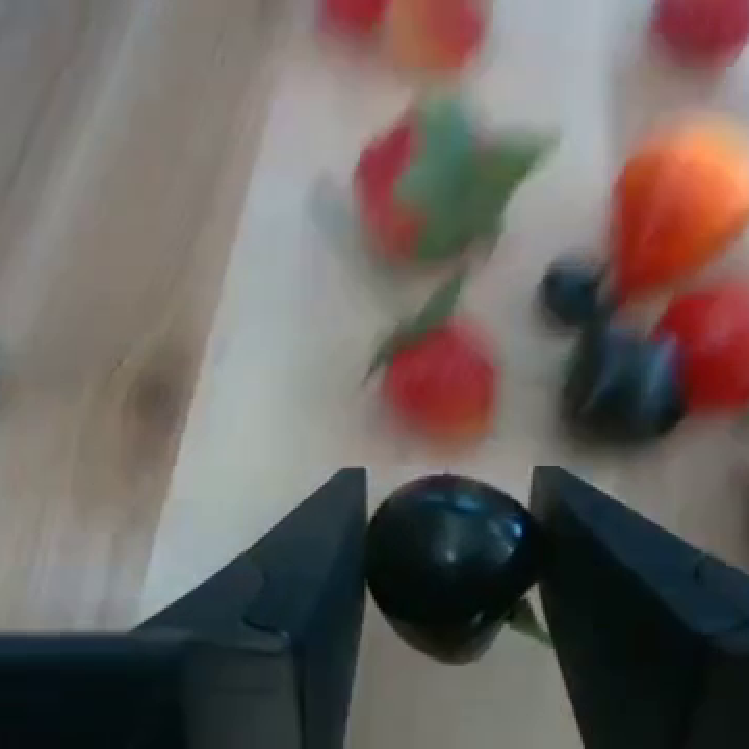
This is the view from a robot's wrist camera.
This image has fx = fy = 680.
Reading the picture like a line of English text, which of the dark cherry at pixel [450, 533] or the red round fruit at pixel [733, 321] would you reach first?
the dark cherry
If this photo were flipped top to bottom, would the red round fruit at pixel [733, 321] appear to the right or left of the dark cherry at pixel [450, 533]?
right
